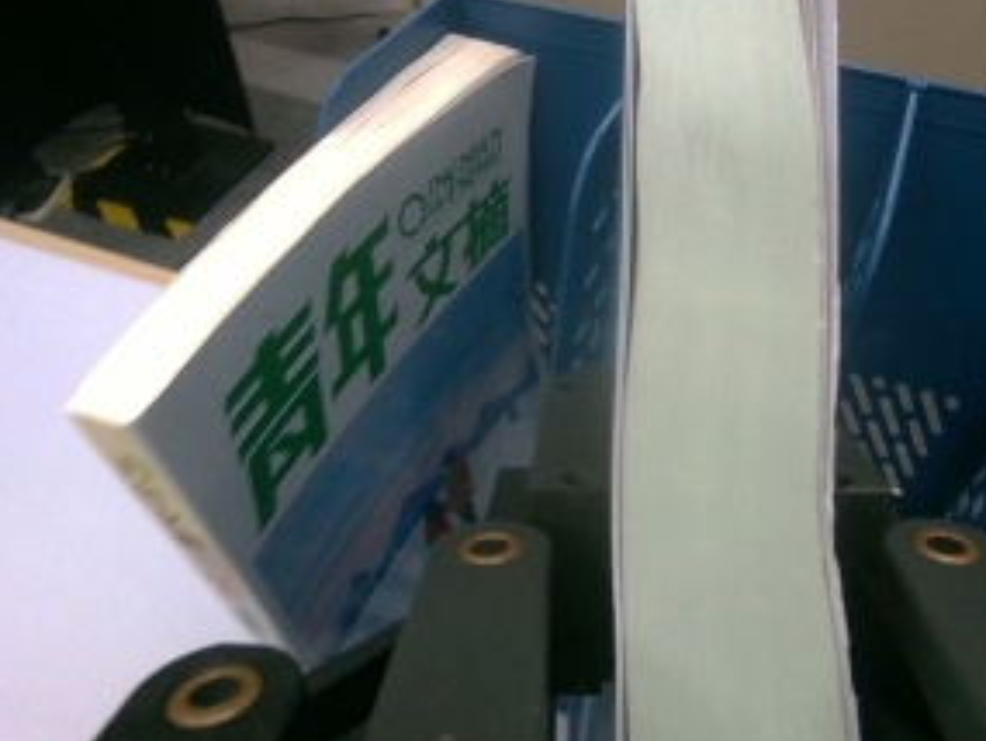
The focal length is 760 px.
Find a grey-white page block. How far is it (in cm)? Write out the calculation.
Position in the image: (731, 389)
Opposite edges: (616, 376), (834, 372)
Size in pixels = sqrt((834 - 616)**2 + (376 - 372)**2) = 218 px
Real size ~ 2.2 cm
Distance = focal length * real size / size in pixels = 760 * 2.2 / 218 = 7.7 cm
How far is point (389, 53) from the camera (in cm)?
24.4
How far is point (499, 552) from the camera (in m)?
0.073
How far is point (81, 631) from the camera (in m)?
0.391
